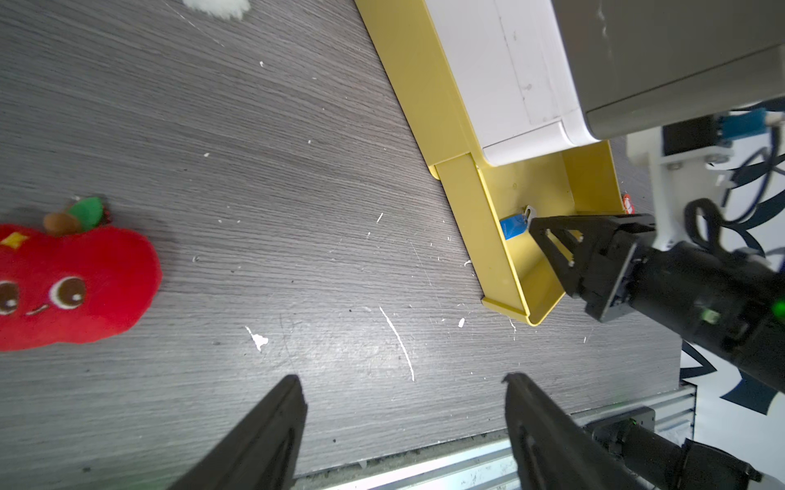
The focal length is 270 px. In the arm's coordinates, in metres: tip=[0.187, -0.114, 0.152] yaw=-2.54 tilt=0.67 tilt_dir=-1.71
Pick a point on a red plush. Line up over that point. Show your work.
Red plush: pixel (80, 283)
Where the gripper would land: (317, 305)
Gap right in the image: about -0.119 m
Gap up in the image: about 0.030 m
Image right, in the arm's axes = (cos(yaw), sin(yaw)) = (cos(-2.54), sin(-2.54)) = (-0.824, -0.566)
Image up, in the arm's axes = (-sin(yaw), cos(yaw)) = (0.566, -0.824)
Move = gap right * image right + gap up * image up = -0.119 * (-0.824, -0.566) + 0.030 * (0.566, -0.824) = (0.115, 0.043) m
Goal = tip + move = (0.187, -0.114) + (0.115, 0.043) = (0.302, -0.071) m
Length of the move = sqrt(0.115^2 + 0.043^2) = 0.123 m
Lined up to begin with (within 0.02 m)? 0.123 >= 0.02, so no
